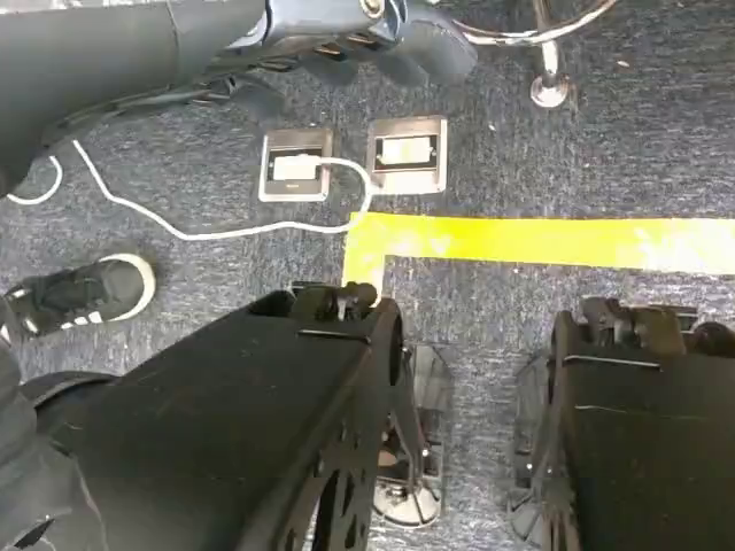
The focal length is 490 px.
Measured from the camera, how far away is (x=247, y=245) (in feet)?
2.82

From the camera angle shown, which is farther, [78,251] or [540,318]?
[78,251]

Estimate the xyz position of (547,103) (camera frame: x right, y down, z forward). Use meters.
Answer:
(0.268, -0.257, 0.738)

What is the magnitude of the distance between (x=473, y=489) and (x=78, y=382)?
64.0 cm

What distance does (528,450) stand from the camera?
0.69 m

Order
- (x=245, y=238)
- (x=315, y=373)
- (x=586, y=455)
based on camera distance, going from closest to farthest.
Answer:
1. (x=586, y=455)
2. (x=315, y=373)
3. (x=245, y=238)

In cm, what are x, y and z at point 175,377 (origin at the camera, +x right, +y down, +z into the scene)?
(-8.1, 4.3, 20.4)

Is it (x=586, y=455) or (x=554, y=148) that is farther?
(x=554, y=148)

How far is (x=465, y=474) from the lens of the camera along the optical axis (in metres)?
0.73

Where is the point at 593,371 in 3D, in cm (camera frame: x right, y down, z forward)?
(9.4, 4.0, 20.6)

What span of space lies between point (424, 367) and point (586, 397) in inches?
22.28

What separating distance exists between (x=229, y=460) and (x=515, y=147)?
2.288 ft

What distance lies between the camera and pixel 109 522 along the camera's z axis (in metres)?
0.14

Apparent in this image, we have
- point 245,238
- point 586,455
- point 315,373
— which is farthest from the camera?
point 245,238

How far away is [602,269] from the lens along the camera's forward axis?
699mm

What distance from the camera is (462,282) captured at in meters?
0.75

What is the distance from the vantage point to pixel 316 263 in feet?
2.68

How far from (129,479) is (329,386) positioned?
0.09 meters

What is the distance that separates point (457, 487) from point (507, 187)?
1.487ft

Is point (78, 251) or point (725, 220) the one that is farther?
point (78, 251)

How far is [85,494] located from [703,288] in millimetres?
747

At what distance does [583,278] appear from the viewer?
0.70 metres

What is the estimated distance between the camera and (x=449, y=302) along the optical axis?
0.75 metres
